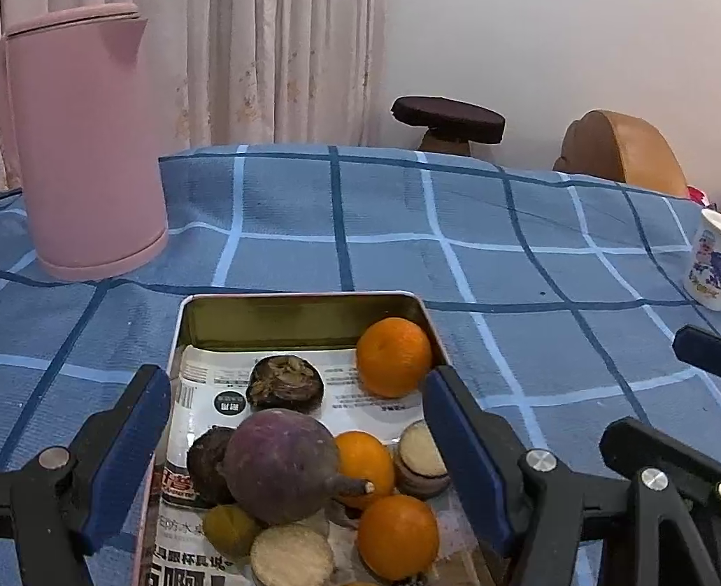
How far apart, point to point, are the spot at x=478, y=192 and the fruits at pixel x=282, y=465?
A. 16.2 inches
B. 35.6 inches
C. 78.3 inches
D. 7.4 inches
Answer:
A
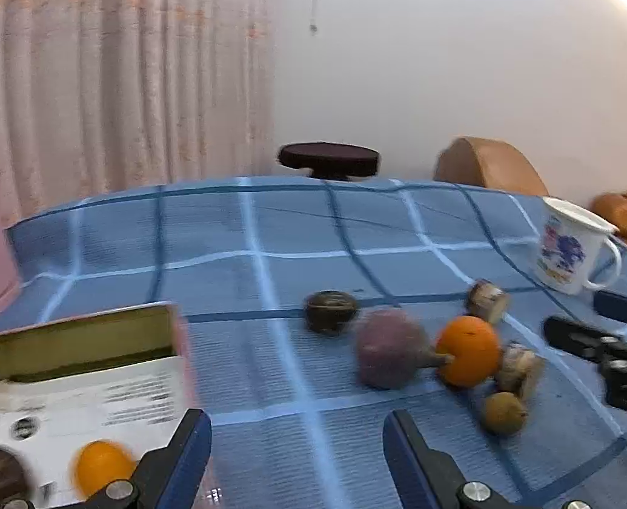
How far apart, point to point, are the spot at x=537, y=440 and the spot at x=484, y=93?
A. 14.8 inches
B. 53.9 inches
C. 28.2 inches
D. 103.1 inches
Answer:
D
